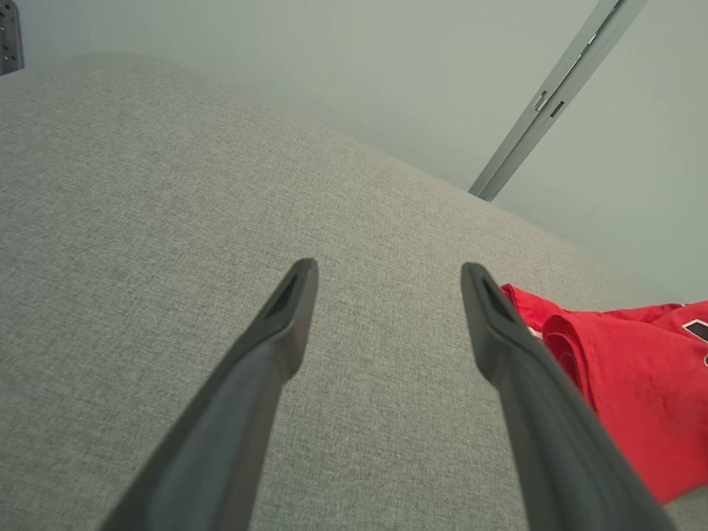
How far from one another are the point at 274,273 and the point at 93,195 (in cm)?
11.7

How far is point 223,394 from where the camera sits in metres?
0.071

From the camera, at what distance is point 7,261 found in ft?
0.588

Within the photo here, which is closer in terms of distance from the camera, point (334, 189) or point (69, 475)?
point (69, 475)

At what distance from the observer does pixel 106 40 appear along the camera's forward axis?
23.57 inches

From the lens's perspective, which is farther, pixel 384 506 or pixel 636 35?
pixel 636 35

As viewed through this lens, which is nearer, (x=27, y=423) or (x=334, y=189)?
(x=27, y=423)

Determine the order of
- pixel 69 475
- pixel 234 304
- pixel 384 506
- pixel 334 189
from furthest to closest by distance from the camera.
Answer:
pixel 334 189
pixel 234 304
pixel 384 506
pixel 69 475

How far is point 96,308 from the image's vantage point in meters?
0.180

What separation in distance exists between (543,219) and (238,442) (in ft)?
2.902

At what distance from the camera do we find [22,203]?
0.662 feet

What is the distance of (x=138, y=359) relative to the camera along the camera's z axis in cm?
17.3

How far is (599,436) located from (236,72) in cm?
69.9

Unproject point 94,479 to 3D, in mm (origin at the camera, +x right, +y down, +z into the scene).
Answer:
(-100, 83, 144)

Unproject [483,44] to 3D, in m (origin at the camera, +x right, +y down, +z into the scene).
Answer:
(0.218, -0.373, 0.586)

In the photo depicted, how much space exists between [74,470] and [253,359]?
4.83 inches

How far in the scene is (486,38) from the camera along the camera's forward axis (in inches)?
22.81

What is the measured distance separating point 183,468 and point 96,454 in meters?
0.124

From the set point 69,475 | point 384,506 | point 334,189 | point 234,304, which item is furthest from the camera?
point 334,189

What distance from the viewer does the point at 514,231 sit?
0.417 metres

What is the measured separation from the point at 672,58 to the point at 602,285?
1.630 ft

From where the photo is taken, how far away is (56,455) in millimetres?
144

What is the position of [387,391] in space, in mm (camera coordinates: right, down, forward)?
(20, 72, 208)
